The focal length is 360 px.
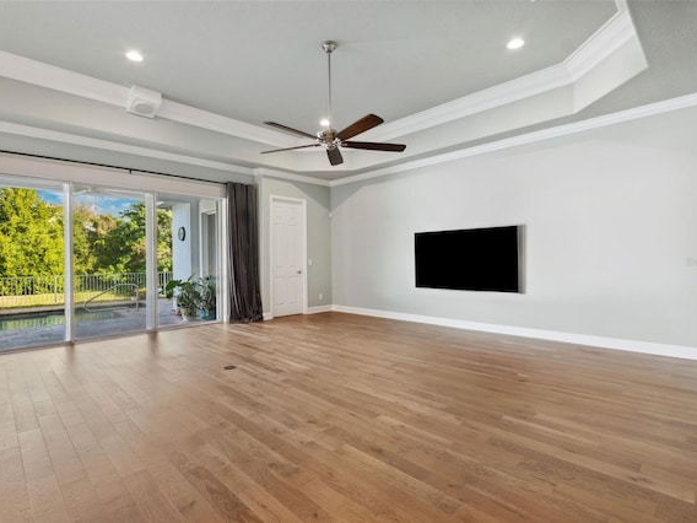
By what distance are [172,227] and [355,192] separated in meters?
3.65

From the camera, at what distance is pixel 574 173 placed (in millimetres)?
4879

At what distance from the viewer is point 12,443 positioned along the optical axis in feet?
7.45

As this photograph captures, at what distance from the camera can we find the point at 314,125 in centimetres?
585

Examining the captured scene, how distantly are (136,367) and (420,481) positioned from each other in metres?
3.35

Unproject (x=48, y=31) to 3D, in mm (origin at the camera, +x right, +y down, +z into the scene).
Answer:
(-2896, -2218, 3346)

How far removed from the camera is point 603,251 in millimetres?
4683

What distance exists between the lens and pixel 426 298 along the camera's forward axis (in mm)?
6487

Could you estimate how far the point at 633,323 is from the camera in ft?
14.7

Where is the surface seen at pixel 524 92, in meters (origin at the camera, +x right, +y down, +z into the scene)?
(2.28, -2.19, 4.72)

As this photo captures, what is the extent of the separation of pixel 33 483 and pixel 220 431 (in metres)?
0.99

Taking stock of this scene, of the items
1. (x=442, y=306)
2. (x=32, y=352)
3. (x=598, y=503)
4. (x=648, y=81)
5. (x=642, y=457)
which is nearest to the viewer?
(x=598, y=503)

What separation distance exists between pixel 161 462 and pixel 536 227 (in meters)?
5.21

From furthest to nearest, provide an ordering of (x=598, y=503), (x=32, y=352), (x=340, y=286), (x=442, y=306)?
(x=340, y=286), (x=442, y=306), (x=32, y=352), (x=598, y=503)

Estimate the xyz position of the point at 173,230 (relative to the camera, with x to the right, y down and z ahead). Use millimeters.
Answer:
(-3081, -551, 6172)

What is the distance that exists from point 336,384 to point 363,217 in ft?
15.1

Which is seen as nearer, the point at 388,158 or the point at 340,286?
the point at 388,158

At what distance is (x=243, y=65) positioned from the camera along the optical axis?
13.2ft

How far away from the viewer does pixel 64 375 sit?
143 inches

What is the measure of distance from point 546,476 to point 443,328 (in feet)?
13.3

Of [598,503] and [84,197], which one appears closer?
[598,503]

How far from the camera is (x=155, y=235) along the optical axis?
580 cm

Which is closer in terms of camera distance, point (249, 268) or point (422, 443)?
point (422, 443)
